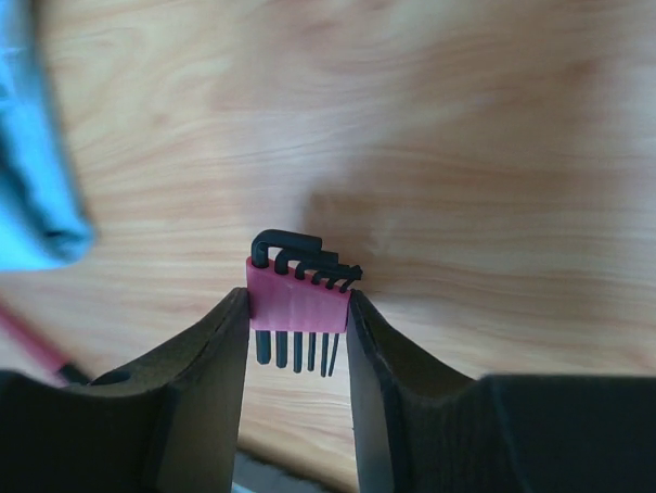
pixel (x=59, y=181) range from camera:
190 millimetres
pixel (x=591, y=101) depth (from camera):
89 millimetres
pixel (x=244, y=251) z distance from camera:
169 millimetres
depth to pixel (x=454, y=119):
104 millimetres
deeper of pixel (x=470, y=328) and pixel (x=209, y=438):
pixel (x=470, y=328)
range pixel (x=454, y=119) to pixel (x=470, y=328):
68 millimetres
3D dist pixel (x=244, y=251) to pixel (x=59, y=181):
99 millimetres
